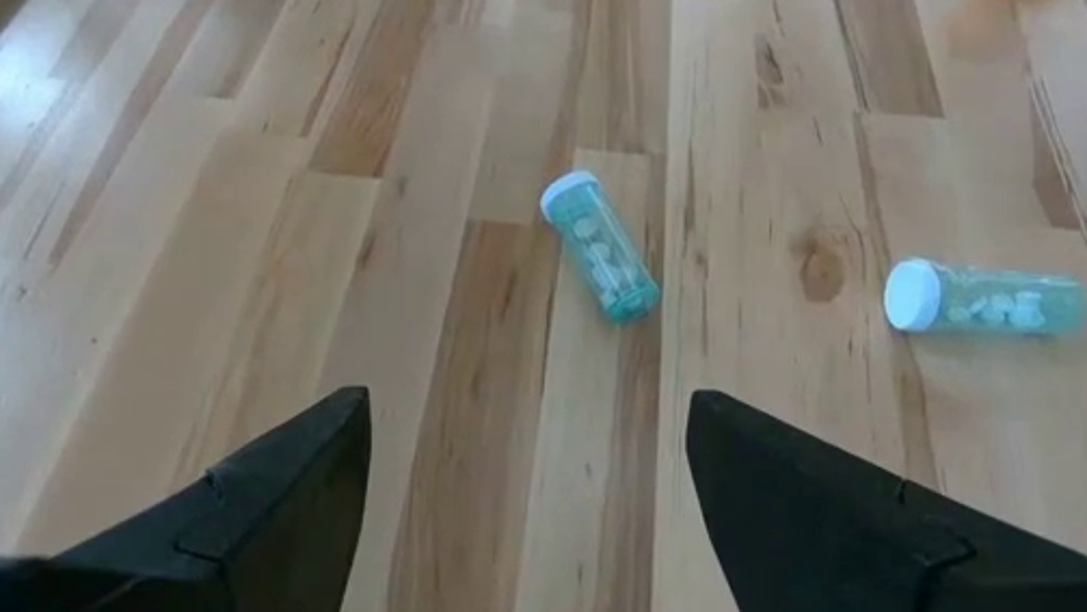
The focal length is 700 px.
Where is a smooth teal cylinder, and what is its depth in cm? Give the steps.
Position in the image: (578, 210)
Opposite edges: (560, 180), (643, 314)
Span in pixels = sqrt((643 - 560)^2 + (314 - 180)^2) = 158 px
Real span: about 6.6 cm
Distance = focal length * real span / span in pixels = 700 * 6.6 / 158 = 29.2 cm
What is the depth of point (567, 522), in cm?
24.1
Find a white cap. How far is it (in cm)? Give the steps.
Position in the image: (915, 284)
Opposite edges: (913, 258), (913, 329)
Span in pixels = 329 - 258 = 71 px
Real span: about 2.7 cm
Distance = focal length * real span / span in pixels = 700 * 2.7 / 71 = 26.6 cm
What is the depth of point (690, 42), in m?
0.375
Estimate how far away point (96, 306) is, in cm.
29.8
